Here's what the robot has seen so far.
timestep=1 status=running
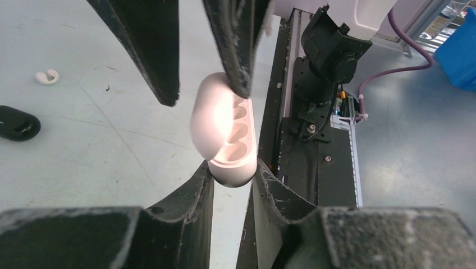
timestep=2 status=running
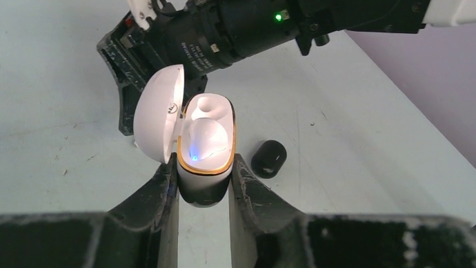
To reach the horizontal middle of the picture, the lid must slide right.
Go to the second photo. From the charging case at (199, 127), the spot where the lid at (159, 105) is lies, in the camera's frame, 15 millimetres to the left, 8 millimetres up and 3 millimetres back.
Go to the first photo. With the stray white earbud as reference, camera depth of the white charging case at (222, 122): closer.
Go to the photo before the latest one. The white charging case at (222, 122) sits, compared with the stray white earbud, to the right in the photo.
